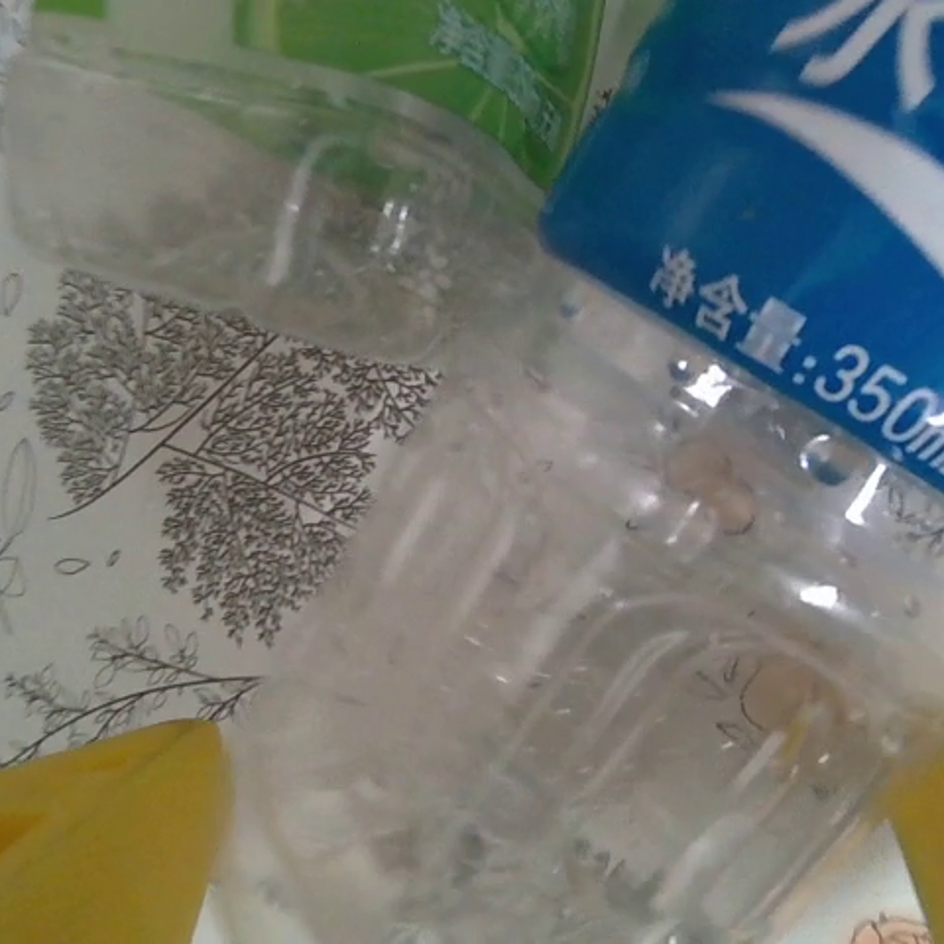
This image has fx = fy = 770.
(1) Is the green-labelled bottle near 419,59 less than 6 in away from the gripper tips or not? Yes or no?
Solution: yes
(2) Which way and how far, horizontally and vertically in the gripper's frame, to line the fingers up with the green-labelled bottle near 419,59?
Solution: left: 0.5 in, up: 3.0 in
